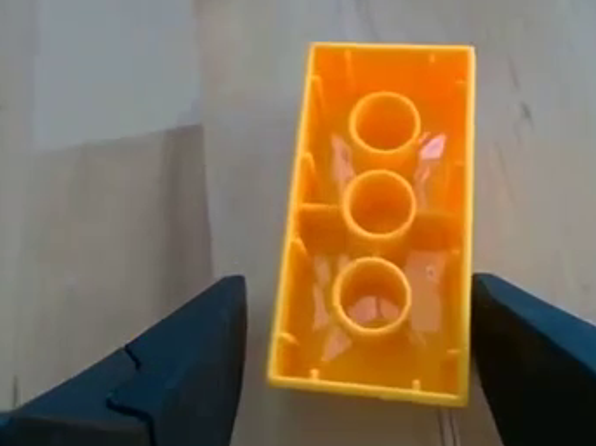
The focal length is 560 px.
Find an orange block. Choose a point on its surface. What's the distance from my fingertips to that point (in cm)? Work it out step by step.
Where the fingertips would meet: at (365, 299), depth ≈ 10.9 cm
Orange block: at (372, 320), depth ≈ 9.7 cm
Ahead = object depth − fingertip depth = 9.7 − 10.9 = -1.2 cm
Right of the fingertips ≈ 0.0 cm
Down from the fingertips ≈ 0.2 cm
Straight-line distance = √(ahead² + right² + down²) = √((-1.2)² + 0.0² + 0.2²) = 1.2 cm
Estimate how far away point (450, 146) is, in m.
0.103
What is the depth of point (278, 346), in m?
0.089
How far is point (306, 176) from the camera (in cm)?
10.1
